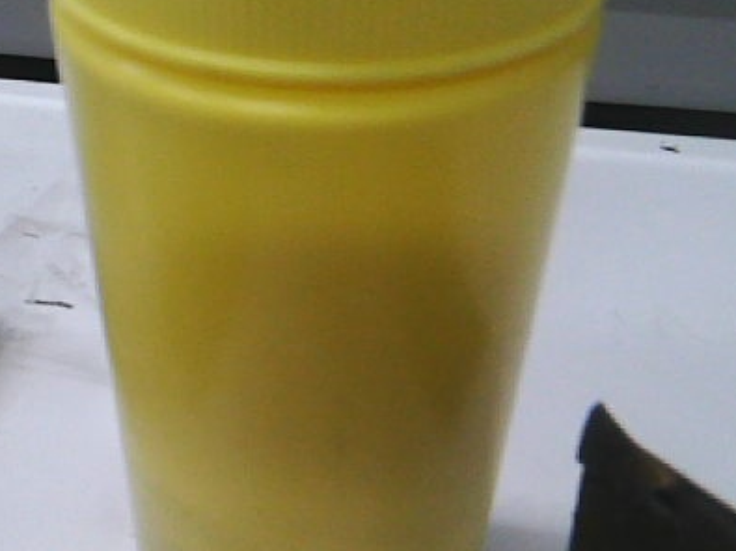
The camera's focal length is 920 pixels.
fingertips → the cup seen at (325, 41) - 6 centimetres
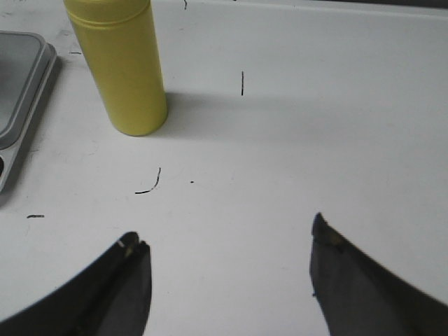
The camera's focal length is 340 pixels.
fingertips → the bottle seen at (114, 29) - 20 centimetres
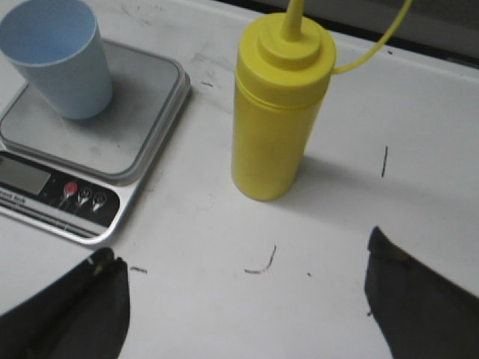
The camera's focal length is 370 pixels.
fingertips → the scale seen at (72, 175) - 27 centimetres
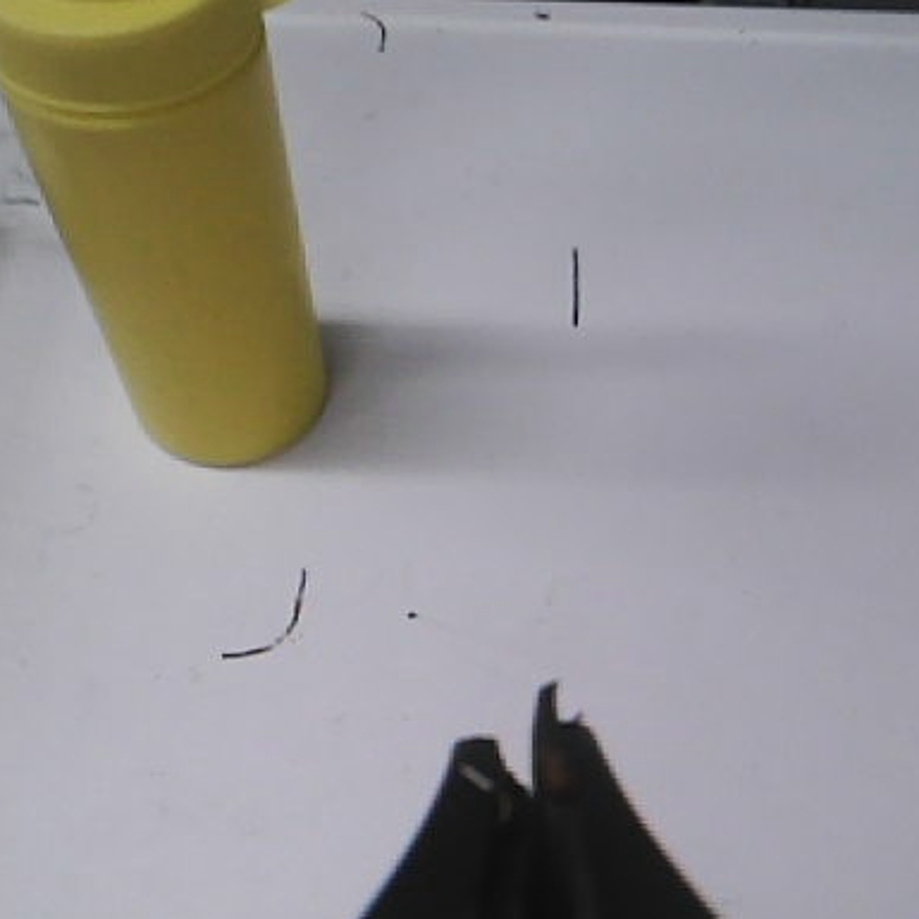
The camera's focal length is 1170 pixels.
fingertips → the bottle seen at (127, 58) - 20 centimetres
